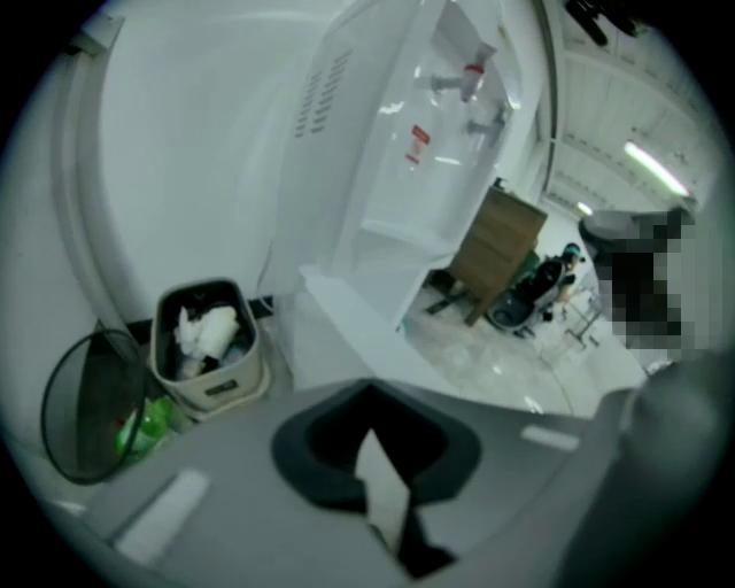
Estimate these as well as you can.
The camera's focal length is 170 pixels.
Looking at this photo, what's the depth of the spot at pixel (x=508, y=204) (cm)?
It's roughly 65.6 cm from the lens.
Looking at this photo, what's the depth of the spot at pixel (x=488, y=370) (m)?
That's 0.686 m.
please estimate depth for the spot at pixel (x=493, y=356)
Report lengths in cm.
Depth: 77.4 cm.
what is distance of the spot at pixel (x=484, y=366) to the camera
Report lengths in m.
Around 0.695 m.
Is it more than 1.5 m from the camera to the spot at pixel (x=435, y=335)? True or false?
False
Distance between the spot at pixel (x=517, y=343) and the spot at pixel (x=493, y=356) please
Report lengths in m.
approx 0.398 m
